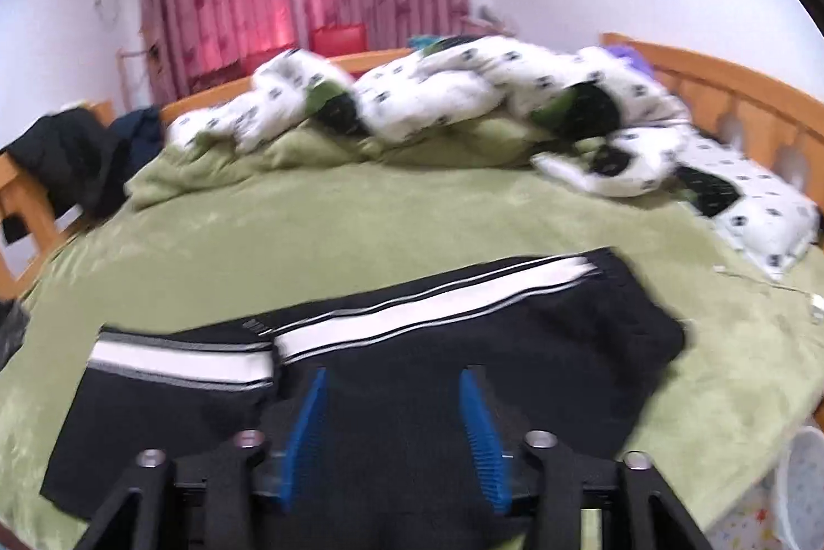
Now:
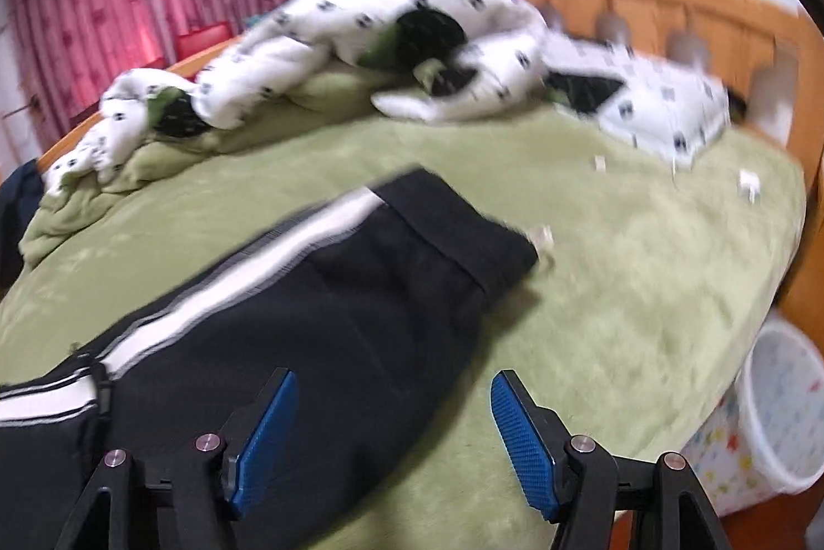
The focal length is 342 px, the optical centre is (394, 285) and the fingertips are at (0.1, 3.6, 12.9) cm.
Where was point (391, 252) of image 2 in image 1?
[602, 316]
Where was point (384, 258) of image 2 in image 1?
[594, 320]
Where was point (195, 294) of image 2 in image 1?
[405, 304]
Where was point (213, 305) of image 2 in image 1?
[423, 318]
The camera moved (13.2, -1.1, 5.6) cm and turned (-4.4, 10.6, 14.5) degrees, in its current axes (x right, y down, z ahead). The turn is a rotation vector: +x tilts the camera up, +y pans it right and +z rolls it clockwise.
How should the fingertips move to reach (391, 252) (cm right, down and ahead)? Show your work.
Same point in image 1: (602, 316)
Lens distortion: too large to triangulate
Depth by eye ≈ 22.9 cm
Right of the camera = (x - centre x) × depth / focal length = (391 - 394) × 22.9 / 342 = -0.2 cm
Down from the camera = (y - centre y) × depth / focal length = (252 - 285) × 22.9 / 342 = -2.2 cm
Offset = (right, down, depth) - fingertips = (-0.2, -2.2, 22.9) - (0.1, 3.6, 12.9) = (-0.3, -5.8, 10.0) cm
Between the fingers? no
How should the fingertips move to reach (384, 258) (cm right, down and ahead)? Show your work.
Same point in image 1: (594, 320)
Lens distortion: too large to triangulate
Depth by eye ≈ 23.1 cm
Right of the camera = (x - centre x) × depth / focal length = (384 - 394) × 23.1 / 342 = -0.7 cm
Down from the camera = (y - centre y) × depth / focal length = (258 - 285) × 23.1 / 342 = -1.8 cm
Offset = (right, down, depth) - fingertips = (-0.7, -1.8, 23.1) - (0.1, 3.6, 12.9) = (-0.8, -5.4, 10.2) cm
Between the fingers? no
